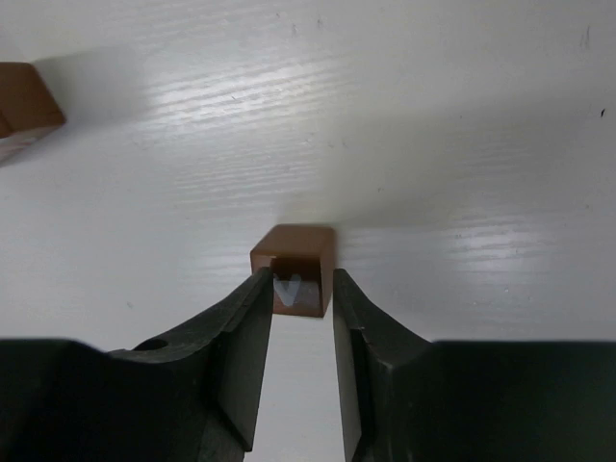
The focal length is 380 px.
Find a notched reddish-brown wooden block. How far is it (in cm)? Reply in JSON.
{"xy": [298, 250], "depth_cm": 14.9}
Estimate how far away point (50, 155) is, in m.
0.186
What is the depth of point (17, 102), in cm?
15.8
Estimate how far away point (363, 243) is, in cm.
17.3
